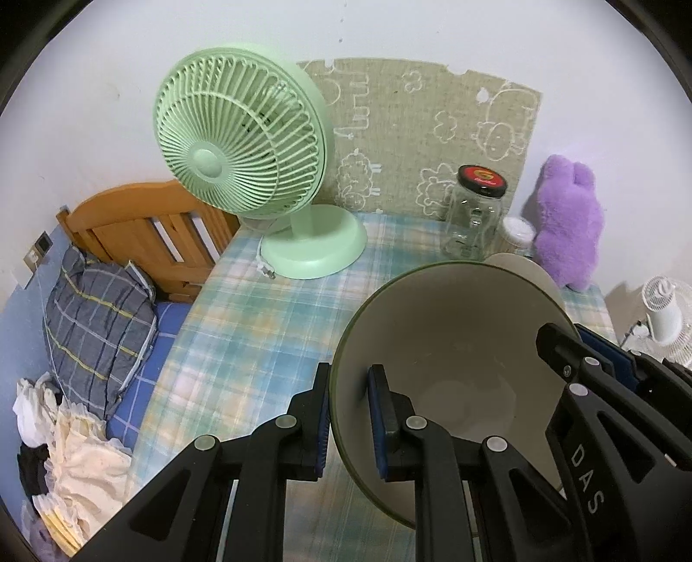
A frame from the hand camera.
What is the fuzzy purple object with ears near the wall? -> A plush toy
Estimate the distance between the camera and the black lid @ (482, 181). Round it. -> 28cm.
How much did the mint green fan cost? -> I can't tell from the photo
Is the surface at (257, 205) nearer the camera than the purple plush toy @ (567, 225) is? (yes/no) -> Yes.
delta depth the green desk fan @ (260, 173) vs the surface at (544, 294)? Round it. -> 10cm.
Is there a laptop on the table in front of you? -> No
